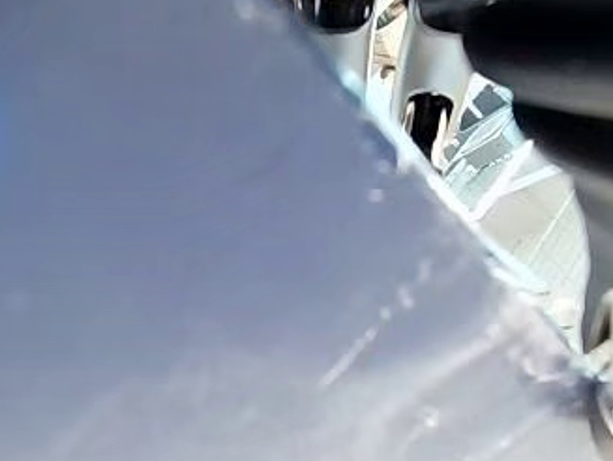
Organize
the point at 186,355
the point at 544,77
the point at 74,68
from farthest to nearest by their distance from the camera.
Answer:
the point at 186,355 > the point at 74,68 > the point at 544,77

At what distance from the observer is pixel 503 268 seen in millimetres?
108

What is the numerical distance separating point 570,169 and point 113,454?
10.9cm

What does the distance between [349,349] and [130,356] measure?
4.7 centimetres

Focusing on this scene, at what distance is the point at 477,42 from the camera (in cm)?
7.0

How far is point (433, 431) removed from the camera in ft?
0.48

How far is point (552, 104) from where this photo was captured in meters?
0.07

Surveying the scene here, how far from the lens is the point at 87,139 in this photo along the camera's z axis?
9.5 centimetres

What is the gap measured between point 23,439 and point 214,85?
3.21 inches

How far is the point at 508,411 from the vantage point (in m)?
0.14

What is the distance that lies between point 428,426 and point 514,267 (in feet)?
0.18

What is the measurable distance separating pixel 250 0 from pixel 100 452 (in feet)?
0.32

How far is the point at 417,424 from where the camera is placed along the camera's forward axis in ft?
0.47

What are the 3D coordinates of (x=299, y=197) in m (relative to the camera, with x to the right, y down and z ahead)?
(-0.001, -0.006, 0.107)

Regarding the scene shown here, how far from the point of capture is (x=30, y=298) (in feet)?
0.34

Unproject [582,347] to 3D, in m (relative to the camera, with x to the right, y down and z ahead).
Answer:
(0.050, 0.021, 0.102)

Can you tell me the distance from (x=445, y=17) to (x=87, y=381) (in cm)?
9.3

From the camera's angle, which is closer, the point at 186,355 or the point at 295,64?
the point at 295,64

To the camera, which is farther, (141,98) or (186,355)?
(186,355)

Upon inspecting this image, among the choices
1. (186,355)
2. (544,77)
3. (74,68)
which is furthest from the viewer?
(186,355)

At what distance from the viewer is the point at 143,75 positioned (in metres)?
0.09

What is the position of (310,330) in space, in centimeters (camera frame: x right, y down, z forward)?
(0.1, 2.2, 12.4)

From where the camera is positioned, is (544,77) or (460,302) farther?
(460,302)
